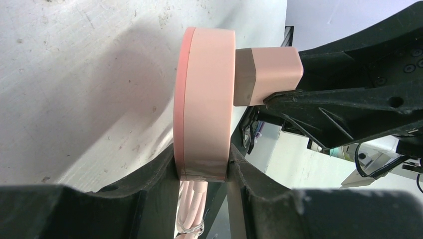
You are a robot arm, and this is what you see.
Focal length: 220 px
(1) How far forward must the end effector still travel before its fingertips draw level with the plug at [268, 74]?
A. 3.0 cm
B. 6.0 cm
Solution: A. 3.0 cm
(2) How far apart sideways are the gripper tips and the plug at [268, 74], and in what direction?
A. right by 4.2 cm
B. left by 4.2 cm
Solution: A. right by 4.2 cm
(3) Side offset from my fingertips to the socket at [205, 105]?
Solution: Right by 0.3 cm.
